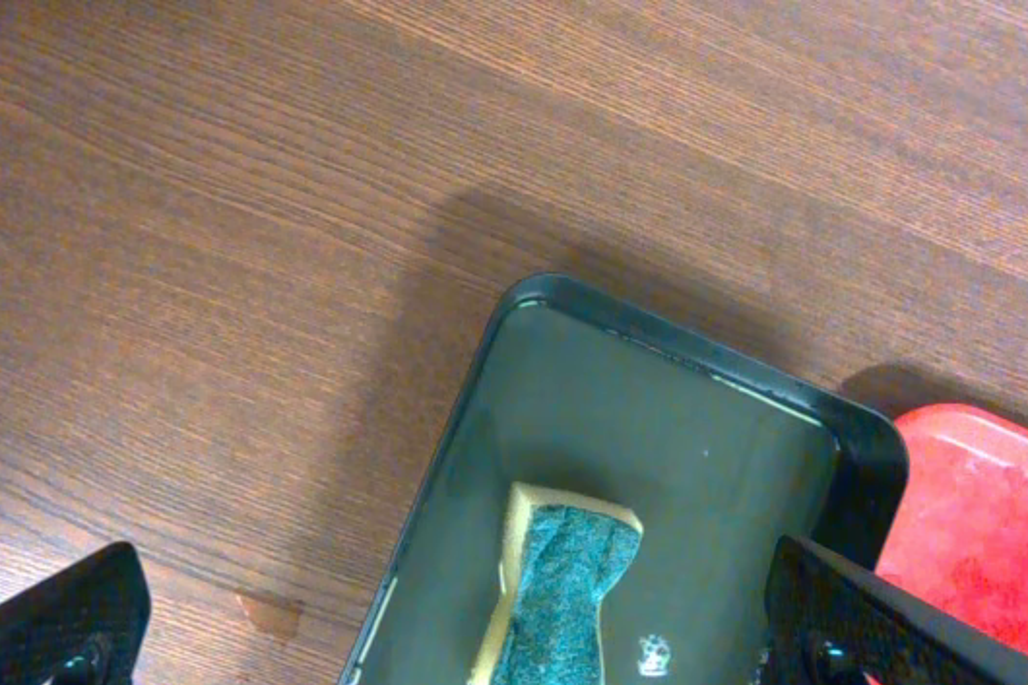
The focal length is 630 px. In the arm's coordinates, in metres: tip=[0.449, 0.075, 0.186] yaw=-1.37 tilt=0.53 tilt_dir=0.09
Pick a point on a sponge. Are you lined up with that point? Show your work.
Sponge: pixel (569, 532)
Where the gripper would land: (432, 454)
Gap right in the picture ~ 0.057 m
Gap up in the picture ~ -0.030 m
Picture right, in the arm's axes = (cos(yaw), sin(yaw)) = (cos(-1.37), sin(-1.37)) = (0.199, -0.980)
Picture up, in the arm's axes = (-sin(yaw), cos(yaw)) = (0.980, 0.199)
Move = gap right * picture right + gap up * picture up = 0.057 * (0.199, -0.980) + (-0.030) * (0.980, 0.199) = (-0.018, -0.062) m
Target = tip + move = (0.449, 0.075) + (-0.018, -0.062) = (0.431, 0.013) m
Distance to move = sqrt((-0.018)**2 + (-0.062)**2) = 0.065 m
Lined up (within 0.02 m)? 0.065 >= 0.02, so no
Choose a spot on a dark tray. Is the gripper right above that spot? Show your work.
Dark tray: pixel (617, 410)
Where the gripper would land: (432, 454)
Gap right in the picture ~ 0.087 m
Gap up in the picture ~ 0.020 m
Picture right, in the arm's axes = (cos(yaw), sin(yaw)) = (cos(-1.37), sin(-1.37)) = (0.199, -0.980)
Picture up, in the arm's axes = (-sin(yaw), cos(yaw)) = (0.980, 0.199)
Move = gap right * picture right + gap up * picture up = 0.087 * (0.199, -0.980) + 0.020 * (0.980, 0.199) = (0.037, -0.081) m
Target = tip + move = (0.449, 0.075) + (0.037, -0.081) = (0.486, -0.006) m
Distance to move = sqrt(0.037**2 + (-0.081)**2) = 0.089 m
Lined up (within 0.02 m)? 0.089 >= 0.02, so no
